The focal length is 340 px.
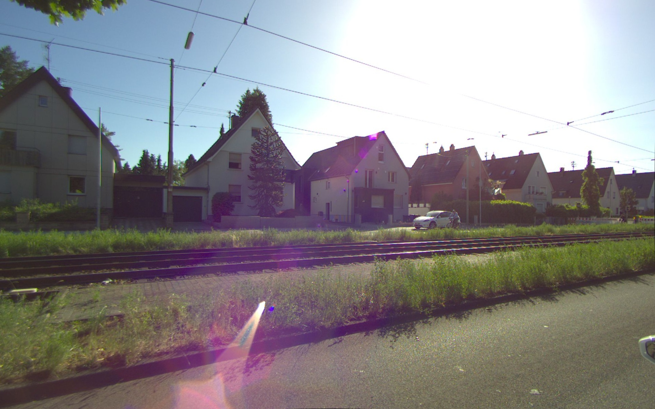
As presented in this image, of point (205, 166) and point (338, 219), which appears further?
point (338, 219)

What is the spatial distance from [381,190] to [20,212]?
94.1 feet

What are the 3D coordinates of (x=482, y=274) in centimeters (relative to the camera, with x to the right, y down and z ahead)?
(284, 121, 626)

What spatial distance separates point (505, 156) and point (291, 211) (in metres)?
46.9

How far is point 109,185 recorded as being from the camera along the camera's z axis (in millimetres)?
25055

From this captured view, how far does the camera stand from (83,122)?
79.2 ft

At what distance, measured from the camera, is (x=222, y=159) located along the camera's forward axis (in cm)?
2936

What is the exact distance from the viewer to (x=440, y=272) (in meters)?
6.11

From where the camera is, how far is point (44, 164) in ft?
76.0

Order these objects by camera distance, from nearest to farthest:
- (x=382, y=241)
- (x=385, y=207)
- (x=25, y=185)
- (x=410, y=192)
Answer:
(x=382, y=241) < (x=25, y=185) < (x=385, y=207) < (x=410, y=192)

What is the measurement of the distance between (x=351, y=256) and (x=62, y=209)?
19.8 m

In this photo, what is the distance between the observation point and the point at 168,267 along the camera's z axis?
901cm

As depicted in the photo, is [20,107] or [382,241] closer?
[382,241]

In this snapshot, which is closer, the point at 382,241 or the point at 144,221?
the point at 382,241

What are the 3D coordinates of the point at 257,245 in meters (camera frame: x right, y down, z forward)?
(-2.86, 1.46, 13.16)

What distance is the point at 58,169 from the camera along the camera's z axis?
2352 cm

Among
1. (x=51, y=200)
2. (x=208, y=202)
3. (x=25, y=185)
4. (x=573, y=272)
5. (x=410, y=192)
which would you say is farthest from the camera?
(x=410, y=192)

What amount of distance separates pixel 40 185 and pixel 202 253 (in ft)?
63.4

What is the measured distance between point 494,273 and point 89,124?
92.1ft

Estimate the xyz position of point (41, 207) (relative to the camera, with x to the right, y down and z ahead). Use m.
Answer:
(-17.45, 0.02, 20.29)

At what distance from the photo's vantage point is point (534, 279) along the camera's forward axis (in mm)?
6590

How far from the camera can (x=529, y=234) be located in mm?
22194

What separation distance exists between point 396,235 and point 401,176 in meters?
24.0
